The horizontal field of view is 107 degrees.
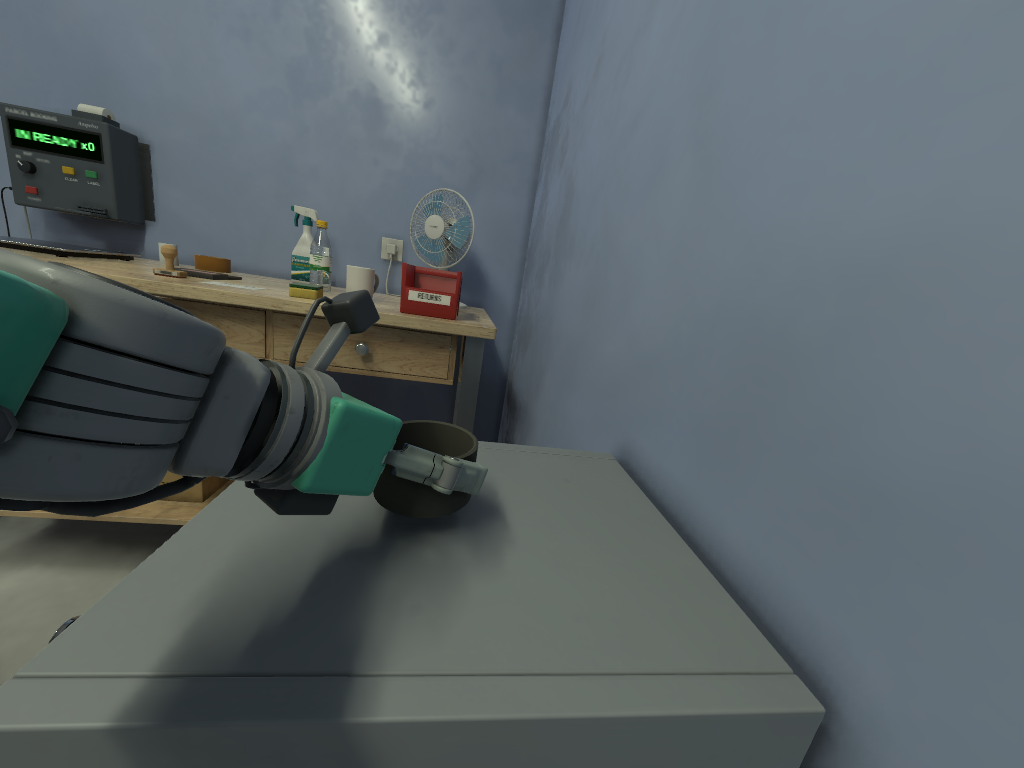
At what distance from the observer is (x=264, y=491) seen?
218mm

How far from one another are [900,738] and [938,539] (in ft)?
0.347

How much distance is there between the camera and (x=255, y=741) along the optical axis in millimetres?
173

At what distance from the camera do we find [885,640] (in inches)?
8.06

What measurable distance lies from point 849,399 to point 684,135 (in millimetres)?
393

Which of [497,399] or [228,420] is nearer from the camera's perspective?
[228,420]

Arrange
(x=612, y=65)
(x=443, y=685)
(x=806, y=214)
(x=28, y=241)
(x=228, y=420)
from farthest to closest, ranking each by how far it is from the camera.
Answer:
1. (x=28, y=241)
2. (x=612, y=65)
3. (x=806, y=214)
4. (x=443, y=685)
5. (x=228, y=420)

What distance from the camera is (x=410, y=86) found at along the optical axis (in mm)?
1399

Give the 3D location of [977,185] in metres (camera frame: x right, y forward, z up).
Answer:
(0.234, 0.189, 0.100)

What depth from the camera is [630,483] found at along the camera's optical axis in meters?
0.458

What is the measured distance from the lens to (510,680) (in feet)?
0.678

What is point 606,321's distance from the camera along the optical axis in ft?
2.121

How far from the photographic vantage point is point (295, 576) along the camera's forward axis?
251mm

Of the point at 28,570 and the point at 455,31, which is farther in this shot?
the point at 455,31

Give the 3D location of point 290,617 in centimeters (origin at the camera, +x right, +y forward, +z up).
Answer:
(-13.1, 22.3, -13.8)

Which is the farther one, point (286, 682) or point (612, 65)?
point (612, 65)

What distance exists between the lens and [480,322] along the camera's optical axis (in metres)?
1.047

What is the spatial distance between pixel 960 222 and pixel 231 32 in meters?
1.979

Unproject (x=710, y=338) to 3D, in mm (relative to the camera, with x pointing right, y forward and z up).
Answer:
(198, 375, 45)

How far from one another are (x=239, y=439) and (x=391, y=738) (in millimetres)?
161

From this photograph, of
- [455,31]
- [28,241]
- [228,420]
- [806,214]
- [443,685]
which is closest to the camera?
[228,420]

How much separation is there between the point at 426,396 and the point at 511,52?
1.389 meters

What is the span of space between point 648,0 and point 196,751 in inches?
39.29
